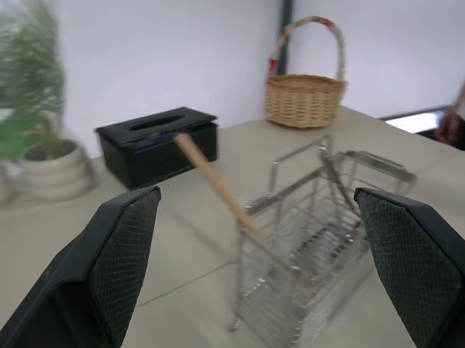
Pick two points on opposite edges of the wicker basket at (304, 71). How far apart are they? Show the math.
Real size ~ 19.1 cm
Edges: (269, 67), (344, 76)
Apparent size = sqrt((344 - 269)**2 + (76 - 67)**2) = 76 px
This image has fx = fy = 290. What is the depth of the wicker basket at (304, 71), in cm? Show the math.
Depth = focal length * real size / apparent size = 290 * 19.1 / 76 = 72.9 cm
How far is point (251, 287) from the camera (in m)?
0.261
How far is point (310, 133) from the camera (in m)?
0.707
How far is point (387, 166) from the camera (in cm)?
31.4
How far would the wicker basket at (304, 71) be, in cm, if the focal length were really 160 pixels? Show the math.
Depth = focal length * real size / apparent size = 160 * 19.1 / 76 = 40.2 cm
